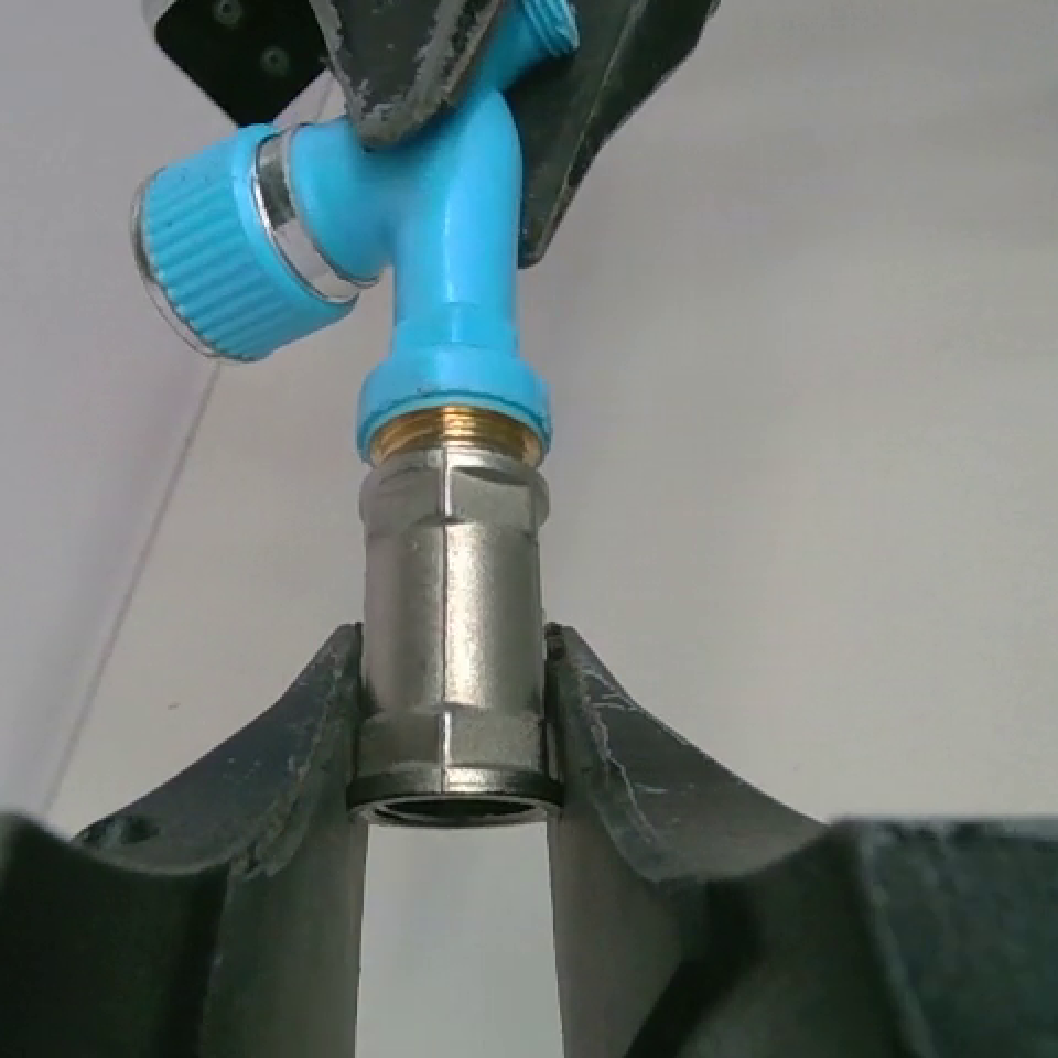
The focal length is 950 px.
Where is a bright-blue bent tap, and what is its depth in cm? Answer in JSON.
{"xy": [283, 219], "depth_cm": 15.9}
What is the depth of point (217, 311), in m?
0.168
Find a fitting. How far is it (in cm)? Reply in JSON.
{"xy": [457, 770], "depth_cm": 11.2}
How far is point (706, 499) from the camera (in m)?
0.475
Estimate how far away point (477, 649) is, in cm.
12.0
